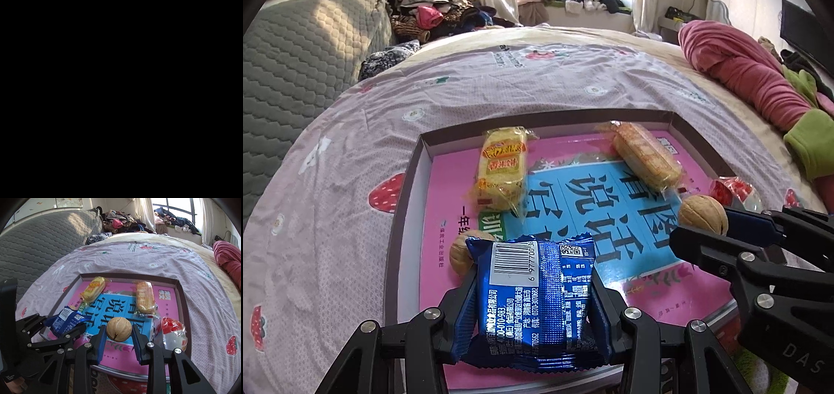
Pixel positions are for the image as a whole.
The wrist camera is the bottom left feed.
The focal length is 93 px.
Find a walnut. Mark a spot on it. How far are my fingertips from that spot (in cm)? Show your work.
Where the fingertips would meet: pixel (120, 328), depth ≈ 12.9 cm
Walnut: pixel (118, 329), depth ≈ 10.3 cm
Ahead = object depth - fingertip depth = 10.3 - 12.9 = -2.6 cm
Right of the fingertips ≈ -0.2 cm
Down from the fingertips ≈ -0.7 cm
Straight-line distance = √(ahead² + right² + down²) = √((-2.6)² + (-0.2)² + (-0.7)²) = 2.7 cm
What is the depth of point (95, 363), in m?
0.065
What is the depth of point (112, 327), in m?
0.105
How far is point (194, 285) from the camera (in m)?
0.217
